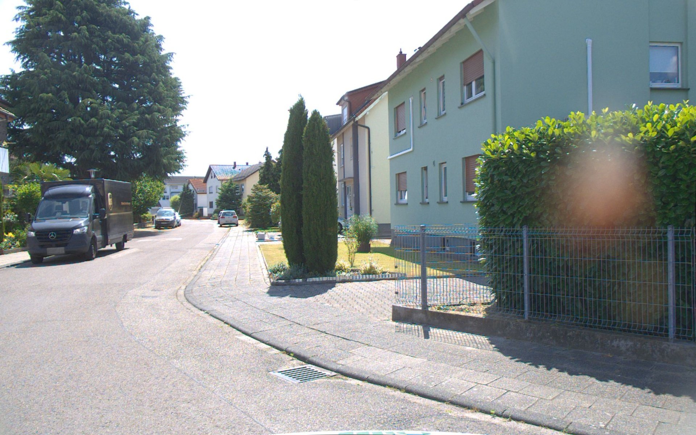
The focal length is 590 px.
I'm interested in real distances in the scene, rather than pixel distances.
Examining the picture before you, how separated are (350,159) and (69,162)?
81.0 feet

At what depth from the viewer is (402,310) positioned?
8.08 metres

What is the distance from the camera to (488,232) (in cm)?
773

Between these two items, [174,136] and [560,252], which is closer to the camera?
[560,252]

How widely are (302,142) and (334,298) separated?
161 inches

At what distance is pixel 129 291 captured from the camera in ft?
40.9

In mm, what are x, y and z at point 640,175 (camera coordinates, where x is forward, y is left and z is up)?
(6010, -2944, 380)

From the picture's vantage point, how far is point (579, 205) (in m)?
6.61

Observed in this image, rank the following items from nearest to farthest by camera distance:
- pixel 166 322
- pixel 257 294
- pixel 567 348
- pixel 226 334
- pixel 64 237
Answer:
pixel 567 348
pixel 226 334
pixel 166 322
pixel 257 294
pixel 64 237

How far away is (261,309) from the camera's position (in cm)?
962

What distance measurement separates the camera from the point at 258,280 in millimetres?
12957

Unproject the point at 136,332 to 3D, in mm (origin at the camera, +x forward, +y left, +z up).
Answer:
(8052, 2988, -1557)

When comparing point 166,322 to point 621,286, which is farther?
point 166,322

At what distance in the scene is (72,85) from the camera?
133ft

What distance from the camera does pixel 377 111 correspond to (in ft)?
110

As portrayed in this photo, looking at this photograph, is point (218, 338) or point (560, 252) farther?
point (218, 338)

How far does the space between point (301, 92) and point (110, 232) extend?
1263cm

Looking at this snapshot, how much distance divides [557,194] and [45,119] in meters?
39.7

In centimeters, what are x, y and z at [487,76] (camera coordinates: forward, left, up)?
(1576, -361, 353)

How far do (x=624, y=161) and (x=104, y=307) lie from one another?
8.57 m

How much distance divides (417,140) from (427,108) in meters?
1.35

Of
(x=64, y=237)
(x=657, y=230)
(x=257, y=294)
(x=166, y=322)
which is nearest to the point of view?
(x=657, y=230)

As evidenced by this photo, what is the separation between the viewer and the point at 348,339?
7.25 m
